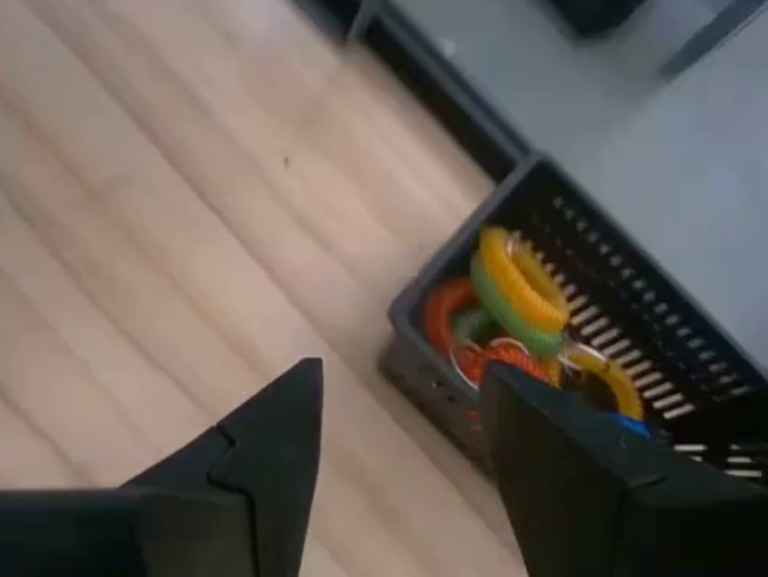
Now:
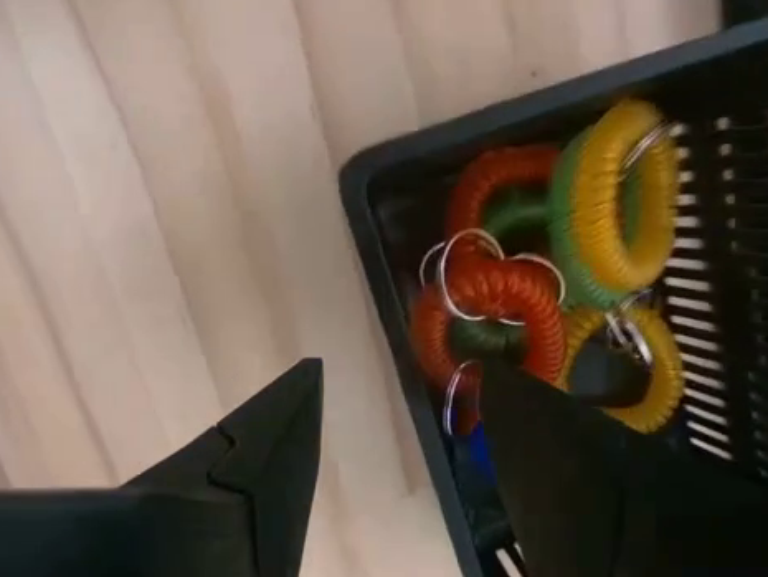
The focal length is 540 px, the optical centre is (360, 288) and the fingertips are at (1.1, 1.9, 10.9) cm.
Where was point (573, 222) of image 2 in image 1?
[509, 296]
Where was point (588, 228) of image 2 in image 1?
[519, 296]
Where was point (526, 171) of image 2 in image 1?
[458, 293]
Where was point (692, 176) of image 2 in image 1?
[544, 255]
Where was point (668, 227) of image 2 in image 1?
[554, 281]
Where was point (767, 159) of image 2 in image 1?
[581, 233]
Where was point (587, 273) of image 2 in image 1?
[534, 328]
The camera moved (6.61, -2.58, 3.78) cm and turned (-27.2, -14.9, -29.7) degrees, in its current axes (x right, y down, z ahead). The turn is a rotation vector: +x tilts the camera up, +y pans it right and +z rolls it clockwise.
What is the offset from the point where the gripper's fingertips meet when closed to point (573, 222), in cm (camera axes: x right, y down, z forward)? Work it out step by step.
In image 1: (509, 296)
Lens distortion: small
Corrected for the turn = (509, 296) rotated by (27.2, 14.9, 29.7) degrees = (735, 152)
Disparity in x = 735 − 573 = 162 px
Pixels from centre = 735 − 360 = 375 px
Depth = (focal length × move right − pixels from centre × move ahead) / disparity = (540 × 6.61 − 375 × 3.78) / 162 = (3569.4 − 1417.5) / 162 = 2151.9 / 162 = 13.3 cm
Right of the camera = (x − centre x) × depth / focal length = (573 − 360) × 13.3 / 540 = 5.2 cm
Down from the camera = (y − centre y) × depth / focal length = (222 − 288) × 13.3 / 540 = -1.6 cm
From the fingertips = (right, down, depth) − fingertips = (5.2, -1.6, 13.3) − (1.1, 1.9, 10.9) = (4.1, -3.5, 2.4) cm
Between the fingers? no
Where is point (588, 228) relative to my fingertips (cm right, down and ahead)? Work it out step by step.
In image 1: (519, 296)
Lens distortion: small
Corrected for the turn = (519, 296) rotated by (27.2, 14.9, 29.7) degrees = (746, 158)
Disparity in x = 746 − 588 = 158 px
Pixels from centre = 746 − 360 = 386 px
Depth = (focal length × move right − pixels from centre × move ahead) / disparity = (540 × 6.61 − 386 × 3.78) / 158 = (3569.4 − 1459.08) / 158 = 2110.32 / 158 = 13.4 cm
Right of the camera = (x − centre x) × depth / focal length = (588 − 360) × 13.4 / 540 = 5.7 cm
Down from the camera = (y − centre y) × depth / focal length = (228 − 288) × 13.4 / 540 = -1.5 cm
From the fingertips = (right, down, depth) − fingertips = (5.7, -1.5, 13.4) − (1.1, 1.9, 10.9) = (4.6, -3.4, 2.5) cm
Between the fingers? no
